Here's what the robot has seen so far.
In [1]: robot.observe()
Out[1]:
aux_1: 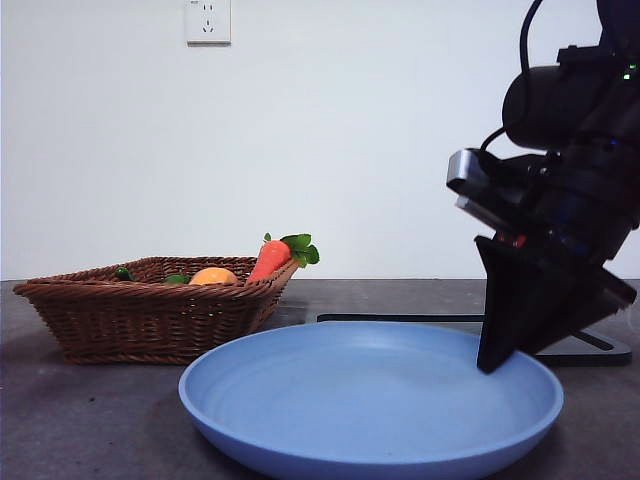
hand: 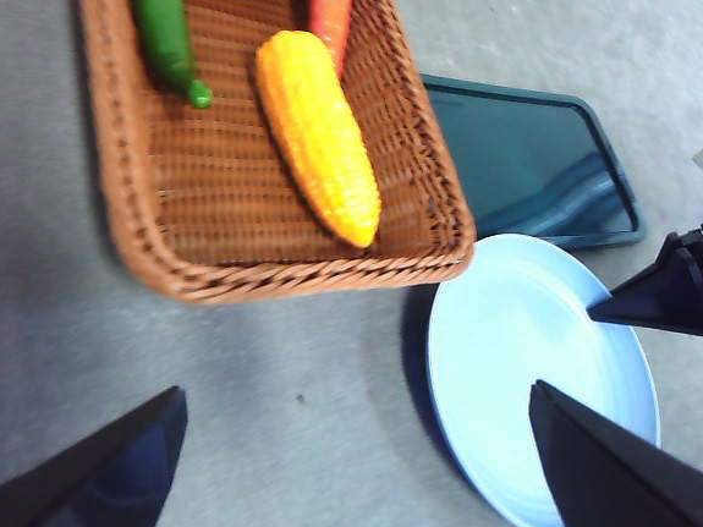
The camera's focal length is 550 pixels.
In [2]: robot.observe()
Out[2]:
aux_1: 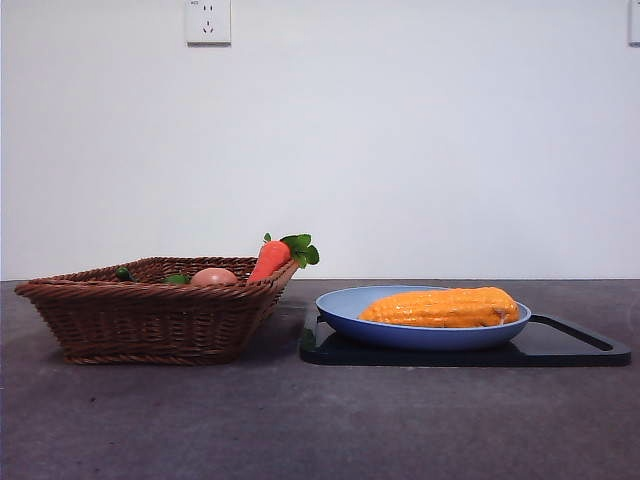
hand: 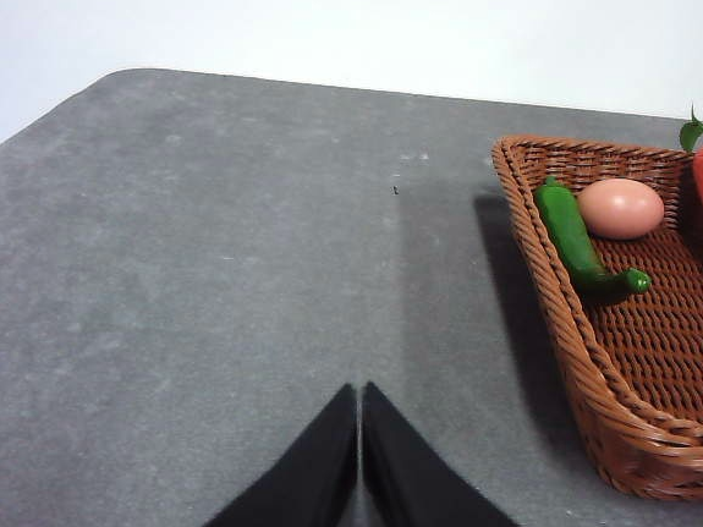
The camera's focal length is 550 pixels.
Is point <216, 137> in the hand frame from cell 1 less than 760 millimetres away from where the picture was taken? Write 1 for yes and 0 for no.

1

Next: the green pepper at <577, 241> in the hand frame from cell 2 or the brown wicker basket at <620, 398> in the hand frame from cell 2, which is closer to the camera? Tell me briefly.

The closer one is the brown wicker basket.

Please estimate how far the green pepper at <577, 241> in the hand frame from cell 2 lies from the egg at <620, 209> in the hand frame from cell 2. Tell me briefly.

That's roughly 65 millimetres.

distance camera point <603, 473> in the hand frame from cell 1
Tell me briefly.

Roughly 90 millimetres from the viewpoint.

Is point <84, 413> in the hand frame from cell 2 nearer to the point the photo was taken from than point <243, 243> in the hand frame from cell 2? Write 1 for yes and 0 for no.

1

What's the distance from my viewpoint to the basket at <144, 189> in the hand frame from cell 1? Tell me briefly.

Roughly 242 millimetres from the viewpoint.

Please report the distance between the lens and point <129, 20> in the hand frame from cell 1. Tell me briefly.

312 millimetres from the camera.

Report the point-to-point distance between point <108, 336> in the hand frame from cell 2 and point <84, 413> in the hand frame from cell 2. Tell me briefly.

I'd say 54 millimetres.

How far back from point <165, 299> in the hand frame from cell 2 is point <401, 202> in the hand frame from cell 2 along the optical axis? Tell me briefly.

It's 130 millimetres farther away.

